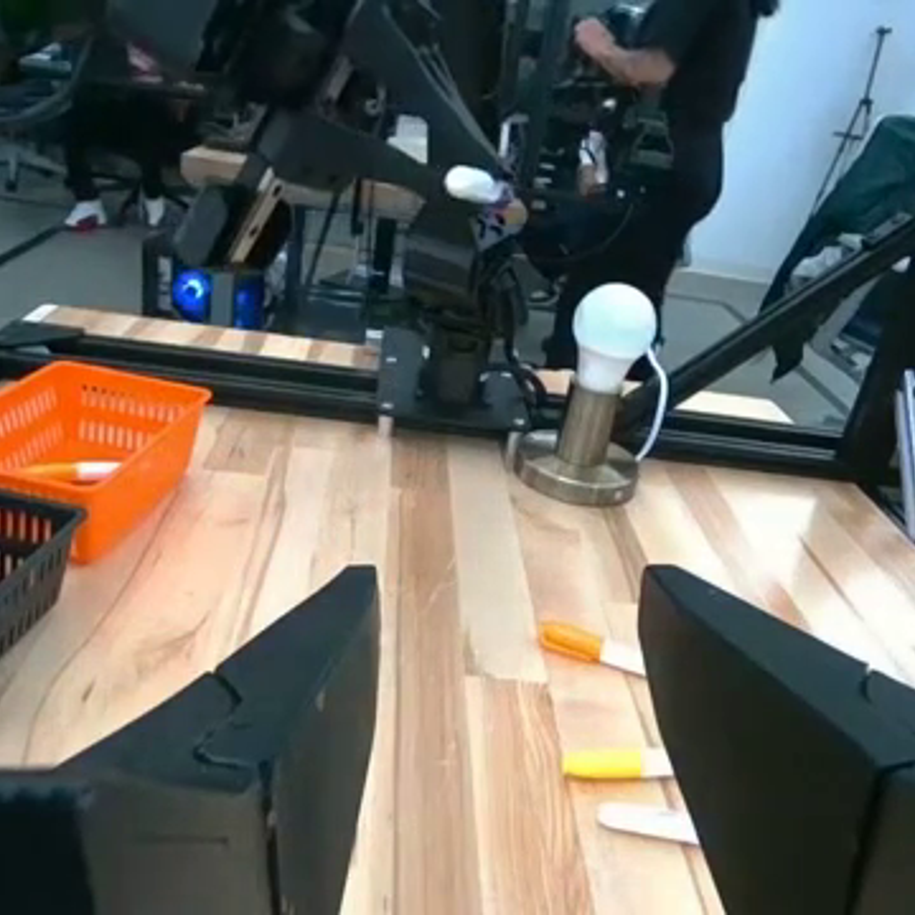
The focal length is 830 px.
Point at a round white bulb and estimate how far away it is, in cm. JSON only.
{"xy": [616, 318], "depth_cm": 57.0}
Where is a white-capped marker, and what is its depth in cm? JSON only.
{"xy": [649, 822], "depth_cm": 35.1}
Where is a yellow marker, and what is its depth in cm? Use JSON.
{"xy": [593, 763], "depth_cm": 37.3}
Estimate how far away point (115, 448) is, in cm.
56.1
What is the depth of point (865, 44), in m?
3.483
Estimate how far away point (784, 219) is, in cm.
382.2
